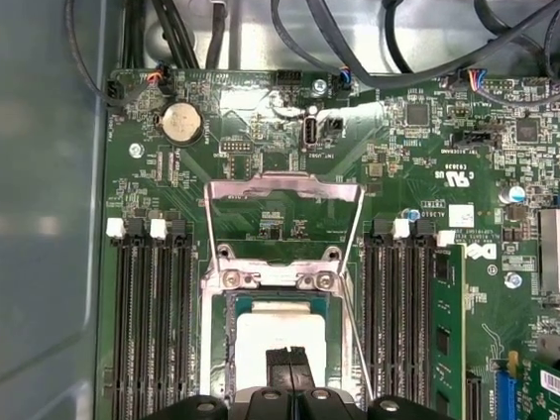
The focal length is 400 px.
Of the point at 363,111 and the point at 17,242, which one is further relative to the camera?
the point at 363,111

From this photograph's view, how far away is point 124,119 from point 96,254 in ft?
0.231

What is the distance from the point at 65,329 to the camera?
6.61 inches

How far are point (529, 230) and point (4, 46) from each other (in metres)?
0.244

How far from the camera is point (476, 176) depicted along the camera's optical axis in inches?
8.16

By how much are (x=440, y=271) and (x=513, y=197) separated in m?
0.055

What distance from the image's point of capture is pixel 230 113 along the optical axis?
20.3cm

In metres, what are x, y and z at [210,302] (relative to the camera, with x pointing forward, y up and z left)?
(0.195, -0.046, 0.035)

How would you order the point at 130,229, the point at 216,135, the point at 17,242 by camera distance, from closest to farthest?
the point at 17,242, the point at 130,229, the point at 216,135

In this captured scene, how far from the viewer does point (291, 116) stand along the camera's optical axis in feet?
0.671

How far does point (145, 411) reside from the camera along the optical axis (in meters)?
0.191

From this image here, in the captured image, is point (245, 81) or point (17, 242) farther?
point (245, 81)

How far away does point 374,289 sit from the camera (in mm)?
199

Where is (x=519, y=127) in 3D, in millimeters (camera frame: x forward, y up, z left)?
(209, 44, -126)

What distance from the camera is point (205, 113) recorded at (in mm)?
203

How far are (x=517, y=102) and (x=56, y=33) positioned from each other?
0.214 metres

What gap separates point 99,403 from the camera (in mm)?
191

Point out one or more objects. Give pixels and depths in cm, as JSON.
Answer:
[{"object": "cpu", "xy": [267, 332], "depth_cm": 18.9}]
